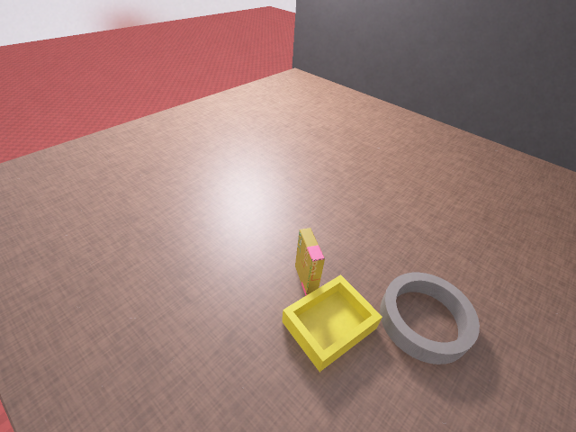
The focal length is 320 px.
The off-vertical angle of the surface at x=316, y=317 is 90°.
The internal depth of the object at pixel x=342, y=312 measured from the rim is 1.7cm.
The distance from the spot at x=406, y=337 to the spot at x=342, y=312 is 7.0cm.
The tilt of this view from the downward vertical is 47°.
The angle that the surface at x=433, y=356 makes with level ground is 89°.
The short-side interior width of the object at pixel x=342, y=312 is 5.0cm.
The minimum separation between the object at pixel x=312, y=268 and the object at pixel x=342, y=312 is 0.4cm.
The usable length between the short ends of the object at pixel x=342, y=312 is 6.8cm.
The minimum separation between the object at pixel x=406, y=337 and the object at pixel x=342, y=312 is 0.8cm.
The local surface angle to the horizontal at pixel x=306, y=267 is 90°.
